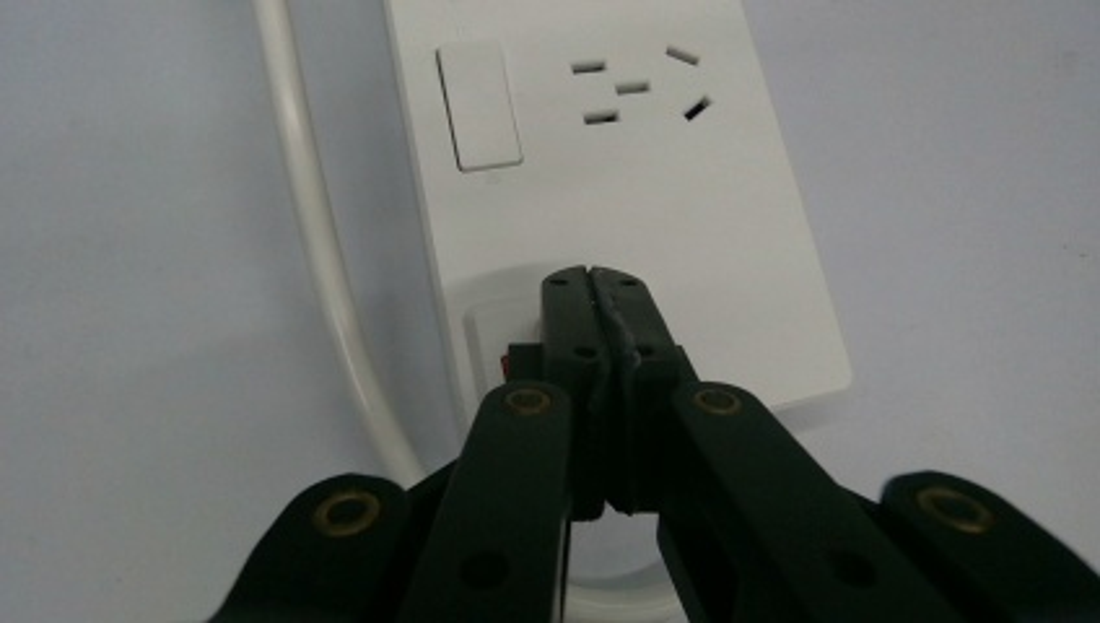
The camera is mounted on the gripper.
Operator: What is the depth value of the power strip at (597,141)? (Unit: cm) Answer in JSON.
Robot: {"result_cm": 12.4}
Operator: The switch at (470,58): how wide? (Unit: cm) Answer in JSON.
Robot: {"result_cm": 1.3}
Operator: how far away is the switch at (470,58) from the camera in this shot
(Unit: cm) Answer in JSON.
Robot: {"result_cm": 12.3}
